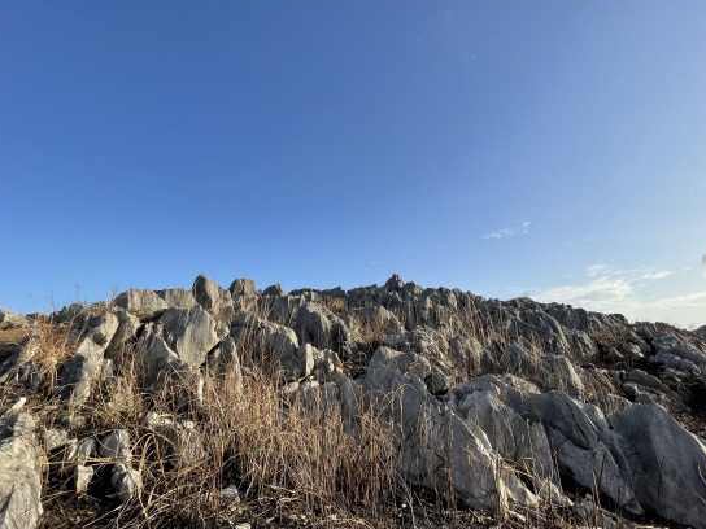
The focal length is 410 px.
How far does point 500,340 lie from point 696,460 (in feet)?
23.0

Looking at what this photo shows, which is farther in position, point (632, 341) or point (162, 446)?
point (632, 341)

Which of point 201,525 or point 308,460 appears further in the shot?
point 308,460

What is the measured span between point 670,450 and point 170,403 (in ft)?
21.8

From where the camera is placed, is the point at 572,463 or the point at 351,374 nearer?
the point at 572,463

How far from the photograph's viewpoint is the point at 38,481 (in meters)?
3.67

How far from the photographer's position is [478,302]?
748 inches

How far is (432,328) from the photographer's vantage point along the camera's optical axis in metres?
12.1

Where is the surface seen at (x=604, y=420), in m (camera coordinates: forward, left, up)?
(5.91, -3.69, -2.30)

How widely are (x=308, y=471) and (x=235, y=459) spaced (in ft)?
3.13

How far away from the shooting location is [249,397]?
204 inches

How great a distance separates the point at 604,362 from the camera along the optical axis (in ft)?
43.7

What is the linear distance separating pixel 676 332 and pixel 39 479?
23.1m

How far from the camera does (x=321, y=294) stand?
70.5ft

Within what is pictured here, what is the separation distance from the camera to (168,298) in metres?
11.7

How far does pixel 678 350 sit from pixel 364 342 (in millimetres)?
10949

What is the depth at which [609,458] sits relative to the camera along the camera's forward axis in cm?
532

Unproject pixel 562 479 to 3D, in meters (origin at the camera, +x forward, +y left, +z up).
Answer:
(5.40, -2.80, -2.88)

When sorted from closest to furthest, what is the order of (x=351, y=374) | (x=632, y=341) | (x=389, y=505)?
(x=389, y=505) < (x=351, y=374) < (x=632, y=341)

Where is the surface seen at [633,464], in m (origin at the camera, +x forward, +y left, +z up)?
(5.40, -3.77, -2.70)

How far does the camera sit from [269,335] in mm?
7977

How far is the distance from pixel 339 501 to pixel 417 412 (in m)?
1.77

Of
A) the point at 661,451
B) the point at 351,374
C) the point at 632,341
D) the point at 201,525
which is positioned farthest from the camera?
the point at 632,341
